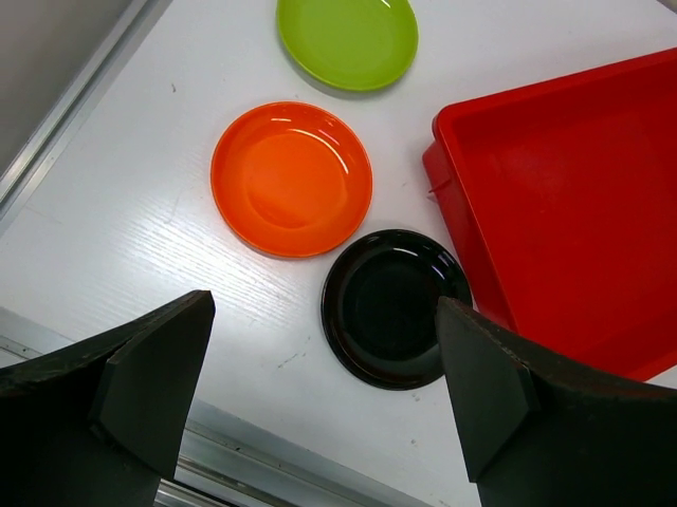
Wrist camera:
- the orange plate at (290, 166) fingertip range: 27.2 cm
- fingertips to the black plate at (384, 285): 25.2 cm
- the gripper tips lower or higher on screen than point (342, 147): Lower
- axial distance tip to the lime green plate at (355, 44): 36.6 cm
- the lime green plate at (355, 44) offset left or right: Right by 2.1 cm
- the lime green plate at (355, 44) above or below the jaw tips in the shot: Above
